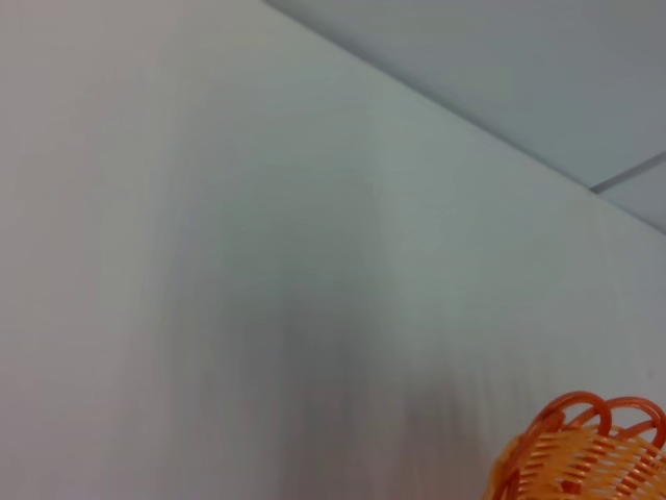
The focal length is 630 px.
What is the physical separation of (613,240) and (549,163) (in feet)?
0.25

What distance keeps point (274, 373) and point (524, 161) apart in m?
0.27

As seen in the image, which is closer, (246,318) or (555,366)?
(246,318)

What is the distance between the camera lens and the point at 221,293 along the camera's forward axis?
23.0 cm

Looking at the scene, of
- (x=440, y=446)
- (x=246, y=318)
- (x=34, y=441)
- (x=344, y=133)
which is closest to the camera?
(x=34, y=441)

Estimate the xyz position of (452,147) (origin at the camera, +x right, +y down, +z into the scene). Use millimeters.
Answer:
(74, -62, 375)

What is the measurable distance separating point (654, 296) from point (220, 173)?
36.6cm

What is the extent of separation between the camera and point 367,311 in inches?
10.80

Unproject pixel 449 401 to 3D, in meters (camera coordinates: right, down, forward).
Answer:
(0.055, 0.067, 0.285)

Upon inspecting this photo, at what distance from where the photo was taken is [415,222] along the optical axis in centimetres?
32.3

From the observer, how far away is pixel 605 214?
0.48 m

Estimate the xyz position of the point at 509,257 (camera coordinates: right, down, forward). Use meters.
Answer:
(0.105, 0.003, 0.366)

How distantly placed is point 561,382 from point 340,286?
15.5 centimetres

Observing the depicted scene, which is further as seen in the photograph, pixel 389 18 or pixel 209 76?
pixel 389 18

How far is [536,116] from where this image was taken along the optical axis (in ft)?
1.33

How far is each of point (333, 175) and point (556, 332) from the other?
0.17m

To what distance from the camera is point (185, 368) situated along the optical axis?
20.8 centimetres

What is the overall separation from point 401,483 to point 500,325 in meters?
0.12

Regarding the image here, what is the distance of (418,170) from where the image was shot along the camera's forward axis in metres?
0.34

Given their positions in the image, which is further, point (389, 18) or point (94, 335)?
point (389, 18)

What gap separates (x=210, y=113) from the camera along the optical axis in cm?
26.3

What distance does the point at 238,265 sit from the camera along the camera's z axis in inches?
9.45

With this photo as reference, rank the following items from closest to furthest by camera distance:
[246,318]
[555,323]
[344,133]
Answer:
[246,318] < [344,133] < [555,323]
